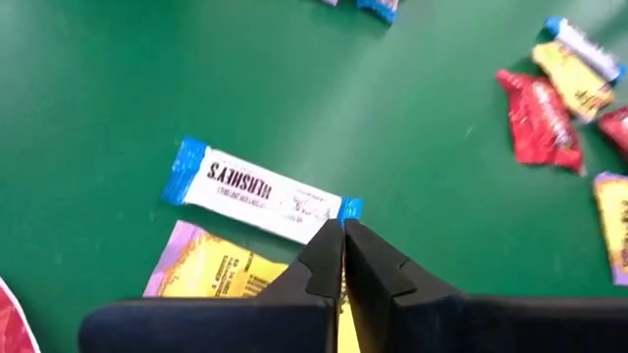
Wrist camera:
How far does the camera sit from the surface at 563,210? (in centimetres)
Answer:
23
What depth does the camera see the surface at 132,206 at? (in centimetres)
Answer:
14
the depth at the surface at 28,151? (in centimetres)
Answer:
14
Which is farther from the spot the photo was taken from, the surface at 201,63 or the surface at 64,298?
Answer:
surface at 201,63
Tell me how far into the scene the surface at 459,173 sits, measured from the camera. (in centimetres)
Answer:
21
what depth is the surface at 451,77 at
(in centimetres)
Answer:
24
